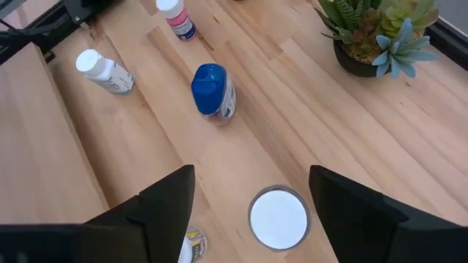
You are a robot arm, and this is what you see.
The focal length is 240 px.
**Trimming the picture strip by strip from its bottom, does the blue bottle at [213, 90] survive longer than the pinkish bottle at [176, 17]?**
no

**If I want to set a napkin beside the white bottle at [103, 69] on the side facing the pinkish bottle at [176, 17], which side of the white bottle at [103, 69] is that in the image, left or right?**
right

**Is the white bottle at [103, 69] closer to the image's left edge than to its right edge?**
yes

